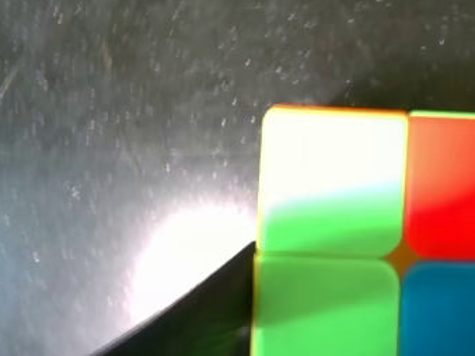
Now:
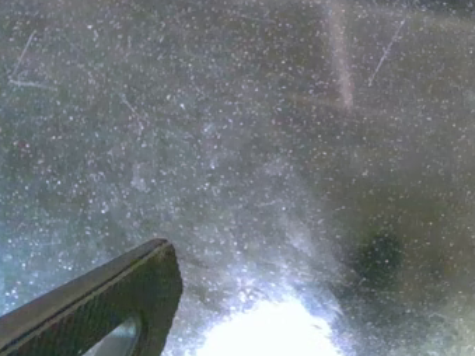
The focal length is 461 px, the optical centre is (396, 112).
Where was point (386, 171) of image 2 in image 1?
out of view
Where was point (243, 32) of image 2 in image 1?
out of view
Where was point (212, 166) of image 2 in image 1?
out of view
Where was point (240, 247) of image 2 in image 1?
out of view
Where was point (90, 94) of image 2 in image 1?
out of view
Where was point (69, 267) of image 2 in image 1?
out of view
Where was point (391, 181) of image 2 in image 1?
out of view
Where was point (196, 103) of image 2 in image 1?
out of view
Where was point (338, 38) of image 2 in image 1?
out of view
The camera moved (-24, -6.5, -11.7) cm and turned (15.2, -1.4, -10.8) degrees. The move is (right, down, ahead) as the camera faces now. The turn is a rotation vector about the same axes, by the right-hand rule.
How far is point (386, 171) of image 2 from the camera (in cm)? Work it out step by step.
In image 1: out of view, so can't triangulate
Estimated depth ≈ 25.6 cm
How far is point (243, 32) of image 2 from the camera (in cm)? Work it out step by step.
In image 1: out of view, so can't triangulate
Estimated depth ≈ 28.0 cm
